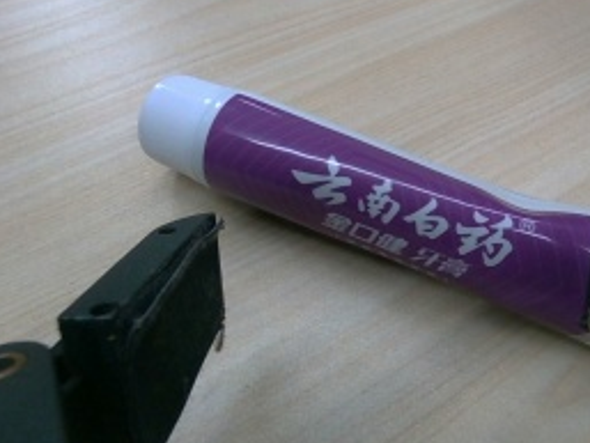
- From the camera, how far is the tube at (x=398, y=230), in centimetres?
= 11.8
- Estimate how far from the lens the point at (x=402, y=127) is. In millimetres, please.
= 165
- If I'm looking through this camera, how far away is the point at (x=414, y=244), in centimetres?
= 11.8
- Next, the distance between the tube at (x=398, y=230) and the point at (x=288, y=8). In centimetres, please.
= 12.6
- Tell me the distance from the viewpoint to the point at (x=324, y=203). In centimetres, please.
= 12.5
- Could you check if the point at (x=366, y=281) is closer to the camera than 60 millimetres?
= No.
